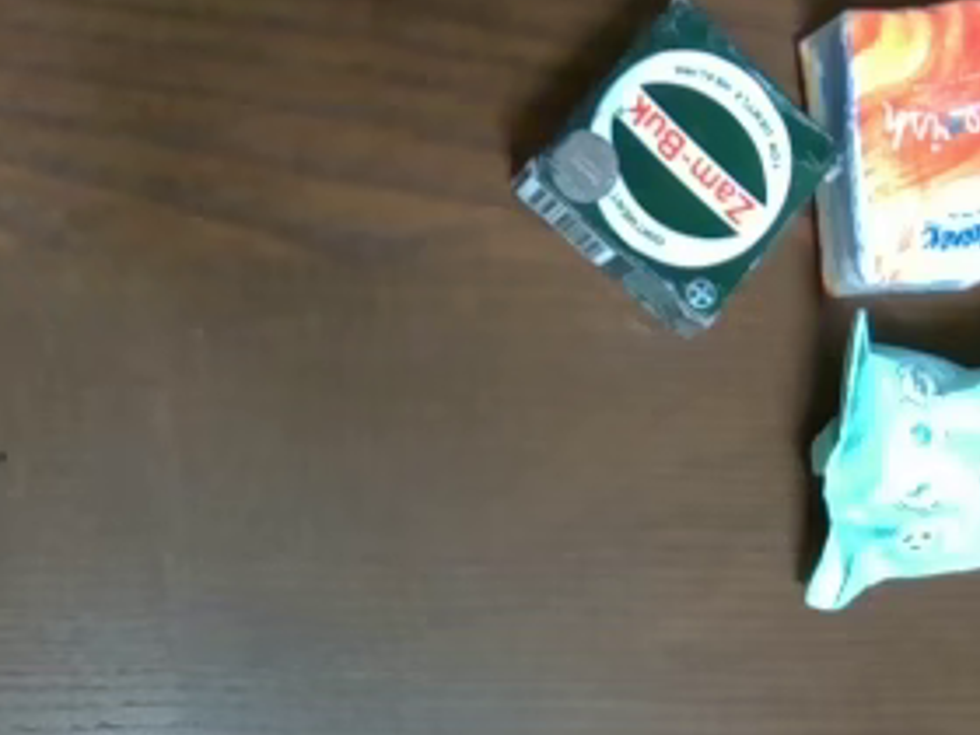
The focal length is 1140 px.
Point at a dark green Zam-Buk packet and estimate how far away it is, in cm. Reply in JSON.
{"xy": [687, 162], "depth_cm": 29.7}
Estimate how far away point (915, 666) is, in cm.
34.2
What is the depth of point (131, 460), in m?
0.303
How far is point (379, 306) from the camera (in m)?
0.311
